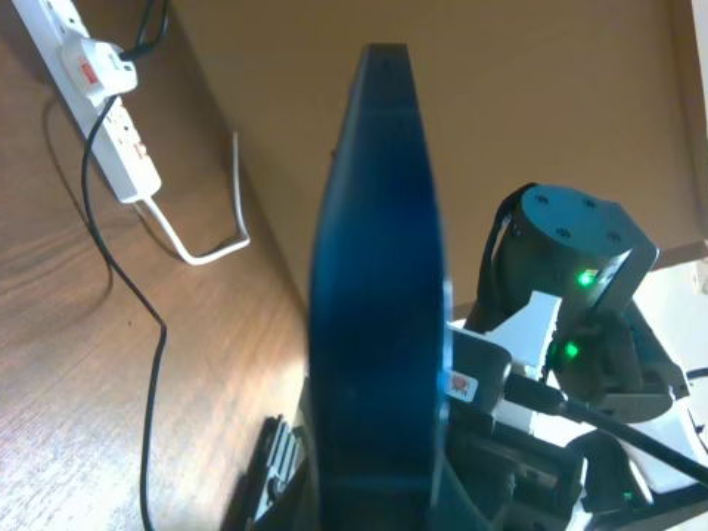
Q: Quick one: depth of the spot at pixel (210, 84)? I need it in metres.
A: approximately 0.864 m
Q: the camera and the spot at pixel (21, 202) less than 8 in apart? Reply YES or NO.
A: NO
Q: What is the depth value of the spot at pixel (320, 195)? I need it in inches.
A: approximately 35.6 in
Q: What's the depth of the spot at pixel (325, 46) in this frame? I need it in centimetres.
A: approximately 81.9 cm
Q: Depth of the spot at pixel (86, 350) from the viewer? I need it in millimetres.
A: approximately 404 mm
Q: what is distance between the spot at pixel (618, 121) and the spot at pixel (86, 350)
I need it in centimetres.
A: approximately 84.5 cm
